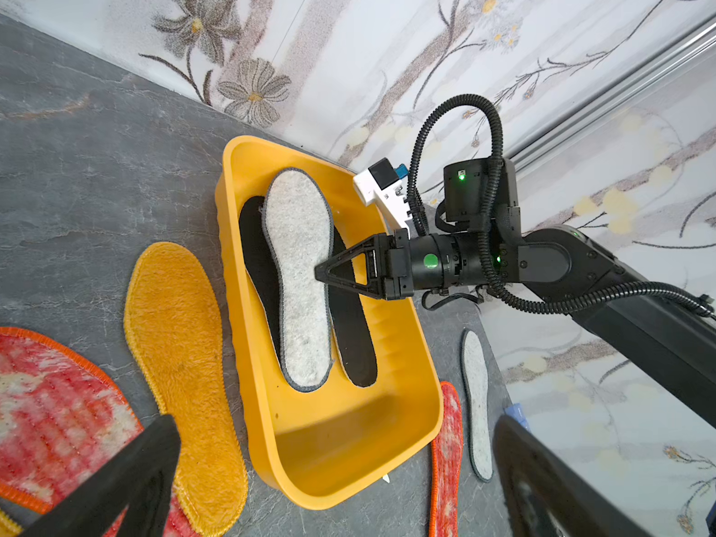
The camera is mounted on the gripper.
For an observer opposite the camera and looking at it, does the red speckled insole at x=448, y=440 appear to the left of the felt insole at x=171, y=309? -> Yes
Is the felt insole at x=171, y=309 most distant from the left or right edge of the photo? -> Right
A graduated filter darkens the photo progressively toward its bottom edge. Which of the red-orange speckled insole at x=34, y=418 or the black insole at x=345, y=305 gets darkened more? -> The red-orange speckled insole
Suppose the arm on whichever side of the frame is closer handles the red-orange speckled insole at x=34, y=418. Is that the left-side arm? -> Yes
